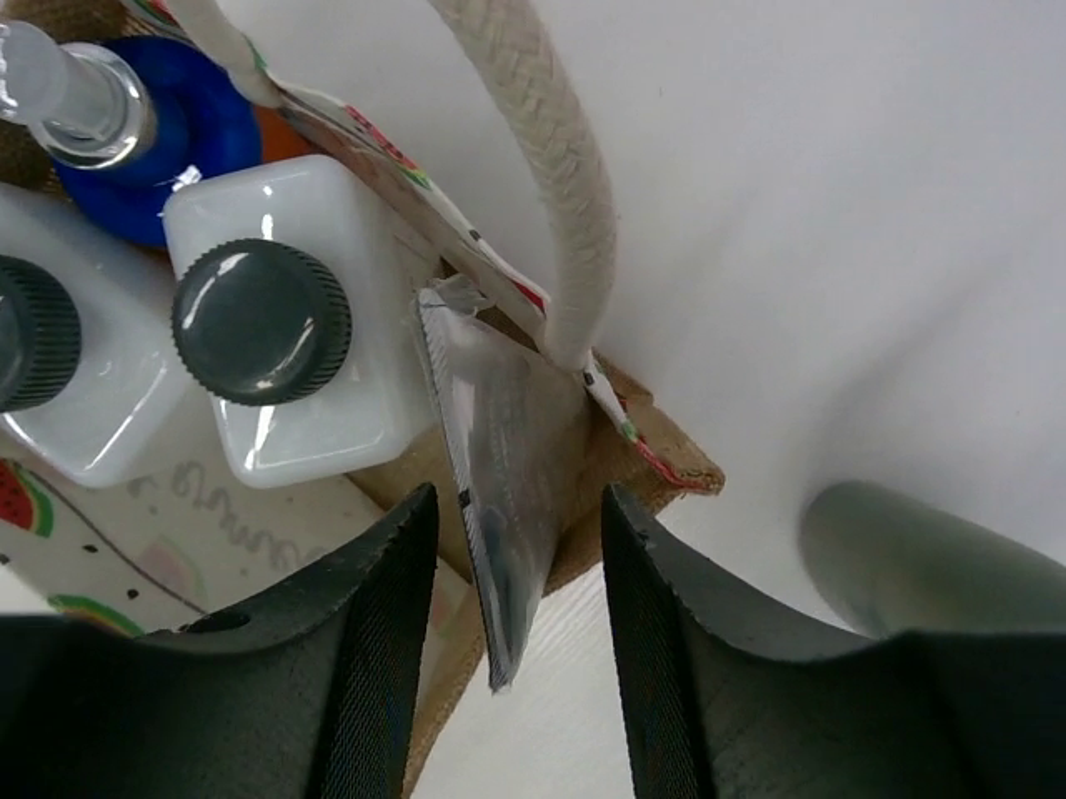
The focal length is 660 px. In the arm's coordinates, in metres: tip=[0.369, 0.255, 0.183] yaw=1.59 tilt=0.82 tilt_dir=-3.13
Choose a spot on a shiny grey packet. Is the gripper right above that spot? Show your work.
Shiny grey packet: pixel (502, 485)
Going straight down, the gripper lands at: (516, 493)
Gap right in the image ≈ -0.003 m
Gap up in the image ≈ 0.004 m
Image right, in the arm's axes = (cos(yaw), sin(yaw)) = (cos(1.59), sin(1.59)) = (-0.019, 1.000)
Image up, in the arm's axes = (-sin(yaw), cos(yaw)) = (-1.000, -0.019)
Move = gap right × image right + gap up × image up = -0.003 × (-0.019, 1.000) + 0.004 × (-1.000, -0.019) = (-0.004, -0.003) m
New position = tip + move = (0.369, 0.255) + (-0.004, -0.003) = (0.365, 0.252) m
Distance to move = √((-0.004)² + (-0.003)²) = 0.005 m
Lined up (within 0.02 m)? 0.005 < 0.02, so yes
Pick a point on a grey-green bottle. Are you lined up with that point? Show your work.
Grey-green bottle: pixel (933, 566)
Going straight down, the gripper lands at: (516, 493)
Gap right in the image ≈ 0.143 m
Gap up in the image ≈ -0.037 m
Image right, in the arm's axes = (cos(yaw), sin(yaw)) = (cos(1.59), sin(1.59)) = (-0.019, 1.000)
Image up, in the arm's axes = (-sin(yaw), cos(yaw)) = (-1.000, -0.019)
Move = gap right × image right + gap up × image up = 0.143 × (-0.019, 1.000) + (-0.037) × (-1.000, -0.019) = (0.034, 0.144) m
New position = tip + move = (0.369, 0.255) + (0.034, 0.144) = (0.403, 0.399) m
Distance to move = √(0.034² + 0.144²) = 0.148 m
Lined up (within 0.02 m)? 0.148 ≥ 0.02, so no
